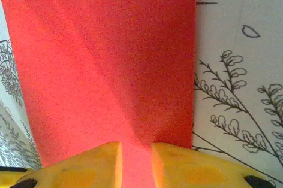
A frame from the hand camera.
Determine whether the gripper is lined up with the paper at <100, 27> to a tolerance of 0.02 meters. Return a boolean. false
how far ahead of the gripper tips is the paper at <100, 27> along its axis 0.009 meters
